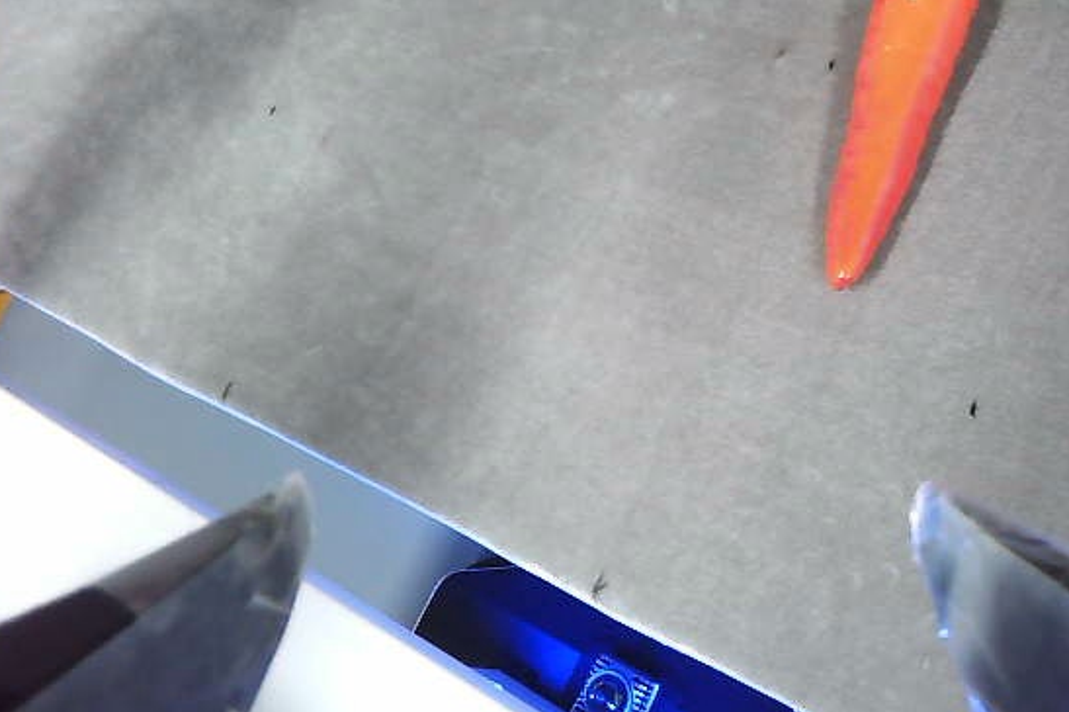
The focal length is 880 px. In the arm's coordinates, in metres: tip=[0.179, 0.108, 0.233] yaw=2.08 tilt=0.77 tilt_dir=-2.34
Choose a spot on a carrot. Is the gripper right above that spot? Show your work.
Carrot: pixel (899, 118)
Spot straight below the gripper: (771, 607)
Offset right in the picture ≈ 0.063 m
Offset up in the picture ≈ 0.183 m
Picture right, in the arm's axes = (cos(yaw), sin(yaw)) = (cos(2.08), sin(2.08)) = (-0.487, 0.873)
Picture up, in the arm's axes = (-sin(yaw), cos(yaw)) = (-0.873, -0.487)
Move = offset right × picture right + offset up × picture up = 0.063 × (-0.487, 0.873) + 0.183 × (-0.873, -0.487) = (-0.190, -0.034) m
Goal = tip + move = (0.179, 0.108) + (-0.190, -0.034) = (-0.011, 0.074) m
Length of the move = √((-0.190)² + (-0.034)²) = 0.193 m
Lined up (within 0.02 m)? 0.193 ≥ 0.02, so no
